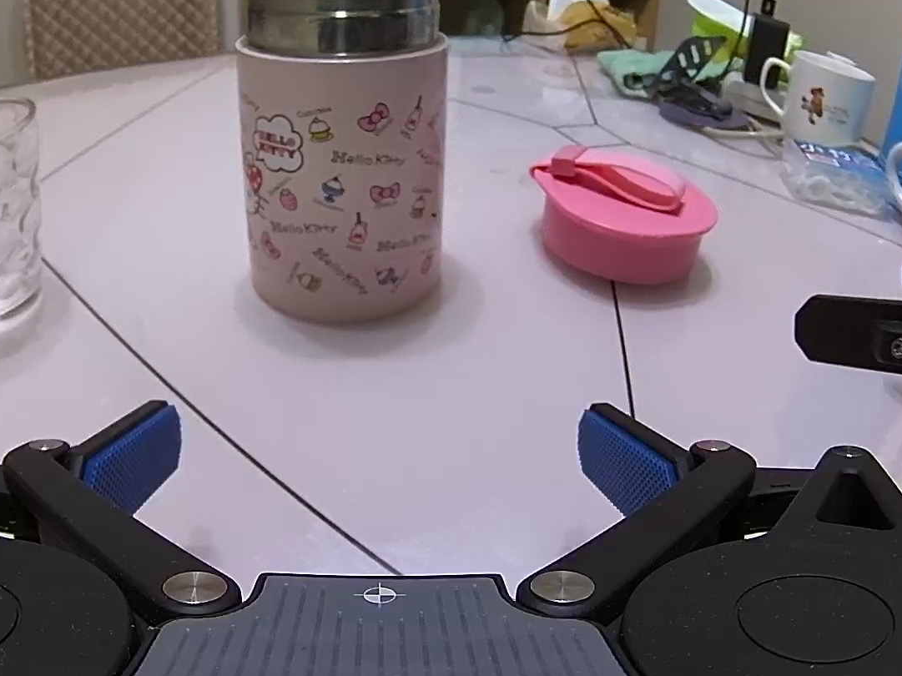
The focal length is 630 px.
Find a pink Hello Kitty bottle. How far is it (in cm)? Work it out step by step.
Position in the image: (345, 173)
Endpoints: (241, 148), (445, 148)
Span in pixels = 445 − 241 = 204 px
Actual span ≈ 7.9 cm
Distance = focal length × actual span / span in pixels = 630 × 7.9 / 204 = 24.4 cm
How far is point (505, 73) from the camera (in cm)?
61.1
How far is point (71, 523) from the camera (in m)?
0.071
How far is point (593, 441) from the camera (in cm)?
12.5
